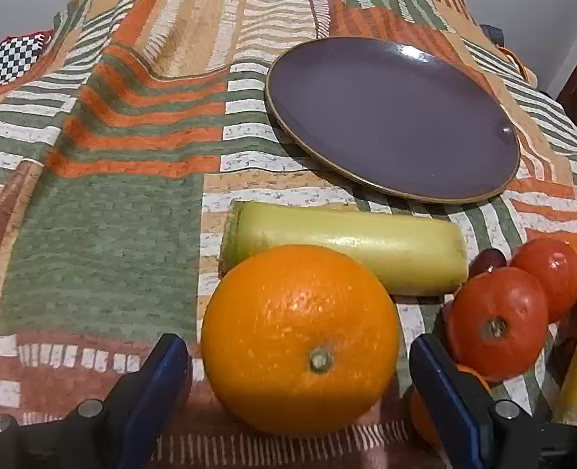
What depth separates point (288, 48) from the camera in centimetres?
27.4

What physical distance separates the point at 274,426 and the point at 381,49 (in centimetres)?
30.2

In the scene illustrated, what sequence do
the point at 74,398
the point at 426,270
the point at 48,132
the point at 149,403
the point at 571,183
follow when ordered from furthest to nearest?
the point at 571,183, the point at 48,132, the point at 426,270, the point at 74,398, the point at 149,403

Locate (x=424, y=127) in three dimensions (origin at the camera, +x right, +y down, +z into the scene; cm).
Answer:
(9.9, -8.0, 23.3)

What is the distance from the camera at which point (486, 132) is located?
0.760 feet

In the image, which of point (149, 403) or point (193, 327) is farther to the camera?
point (193, 327)

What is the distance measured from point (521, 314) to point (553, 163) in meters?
0.208

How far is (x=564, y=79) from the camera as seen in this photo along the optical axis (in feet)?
4.832

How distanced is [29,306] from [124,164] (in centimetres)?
10.1

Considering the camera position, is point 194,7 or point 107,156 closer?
point 107,156

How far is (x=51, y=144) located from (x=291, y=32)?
0.235 meters

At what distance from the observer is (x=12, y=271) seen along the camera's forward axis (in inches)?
5.28

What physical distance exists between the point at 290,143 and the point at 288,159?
0.045 ft

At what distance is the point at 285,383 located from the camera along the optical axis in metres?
0.089

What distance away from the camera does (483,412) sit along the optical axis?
0.064 m

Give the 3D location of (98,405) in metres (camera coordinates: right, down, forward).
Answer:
(-0.048, 0.042, 0.070)

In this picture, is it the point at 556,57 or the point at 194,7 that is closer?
the point at 194,7

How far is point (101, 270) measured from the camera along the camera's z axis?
5.69 inches

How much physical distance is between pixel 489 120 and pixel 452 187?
106 mm

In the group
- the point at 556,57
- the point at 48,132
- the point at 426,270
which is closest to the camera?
the point at 426,270

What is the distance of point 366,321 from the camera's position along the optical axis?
0.318 feet

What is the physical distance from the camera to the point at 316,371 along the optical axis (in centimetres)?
8.9

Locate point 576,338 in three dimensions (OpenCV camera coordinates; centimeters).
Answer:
(15.2, 5.4, 13.0)
